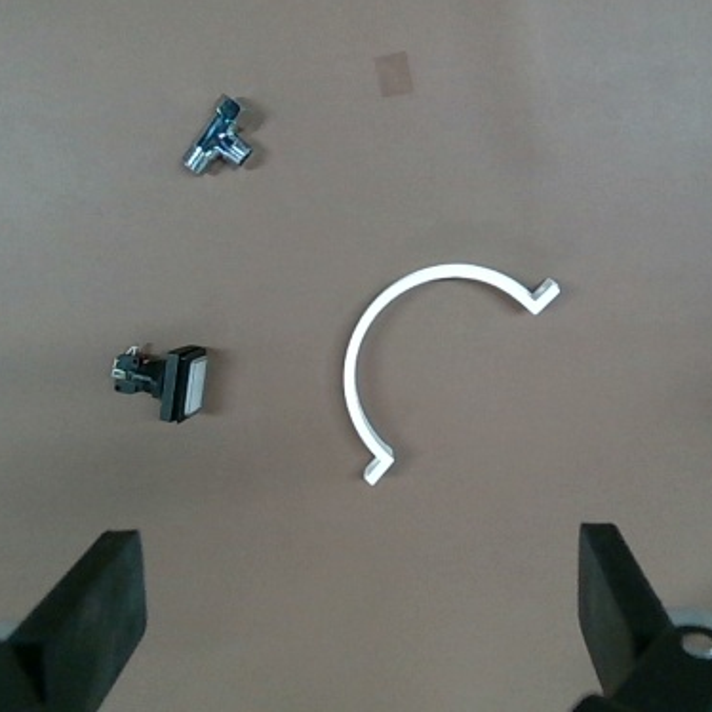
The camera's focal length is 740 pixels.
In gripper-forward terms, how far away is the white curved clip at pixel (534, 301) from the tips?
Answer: 14.3 inches
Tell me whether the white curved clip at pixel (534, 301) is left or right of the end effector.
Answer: right
